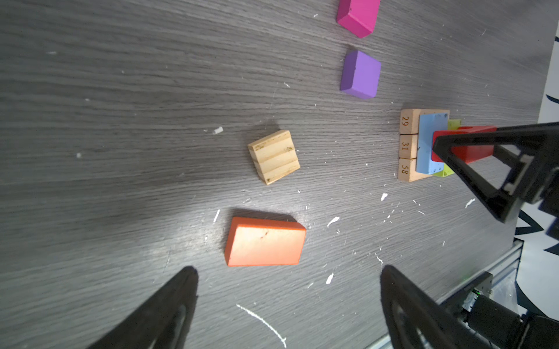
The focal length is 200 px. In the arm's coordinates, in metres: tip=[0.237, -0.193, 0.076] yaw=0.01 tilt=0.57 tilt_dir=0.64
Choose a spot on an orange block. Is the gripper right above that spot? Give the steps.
Orange block: at (264, 241)
Going straight down, the gripper lands at: (250, 232)
Offset right in the picture ≈ 0.011 m
Offset up in the picture ≈ -0.009 m
Picture right, in the arm's axes = (cos(yaw), sin(yaw)) = (cos(0.01), sin(0.01)) = (1.000, 0.010)
Picture up, in the arm's axes = (-sin(yaw), cos(yaw)) = (-0.010, 1.000)
Move = offset right * picture right + offset up * picture up = 0.011 * (1.000, 0.010) + (-0.009) * (-0.010, 1.000) = (0.011, -0.009) m
Goal = tip + move = (0.237, -0.193) + (0.011, -0.009) = (0.248, -0.202) m
Distance to move = sqrt(0.011^2 + (-0.009)^2) = 0.014 m
Lined up (within 0.02 m)? 0.014 < 0.02, so yes
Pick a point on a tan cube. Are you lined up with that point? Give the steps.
Tan cube: at (274, 156)
Going straight down, the gripper lands at: (250, 232)
Offset right in the picture ≈ 0.019 m
Offset up in the picture ≈ 0.051 m
Picture right, in the arm's axes = (cos(yaw), sin(yaw)) = (cos(0.01), sin(0.01)) = (1.000, 0.010)
Picture up, in the arm's axes = (-sin(yaw), cos(yaw)) = (-0.010, 1.000)
Move = offset right * picture right + offset up * picture up = 0.019 * (1.000, 0.010) + 0.051 * (-0.010, 1.000) = (0.018, 0.051) m
Goal = tip + move = (0.237, -0.193) + (0.018, 0.051) = (0.255, -0.142) m
Distance to move = sqrt(0.018^2 + 0.051^2) = 0.054 m
Lined up (within 0.02 m)? 0.054 >= 0.02, so no
